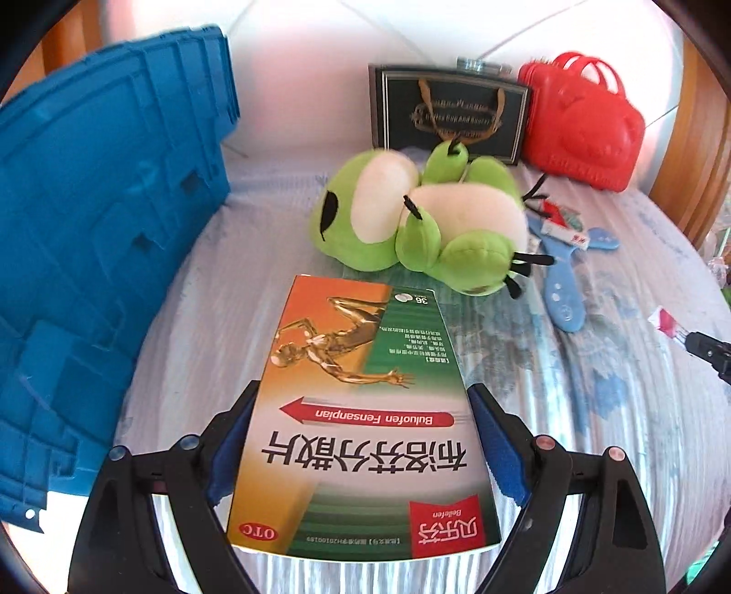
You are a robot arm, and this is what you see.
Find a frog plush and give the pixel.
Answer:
(x=411, y=224)
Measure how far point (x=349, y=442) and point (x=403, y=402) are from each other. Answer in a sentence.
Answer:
It's about 24 mm.
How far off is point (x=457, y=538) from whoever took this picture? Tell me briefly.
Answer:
53 mm.
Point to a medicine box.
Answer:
(x=361, y=411)
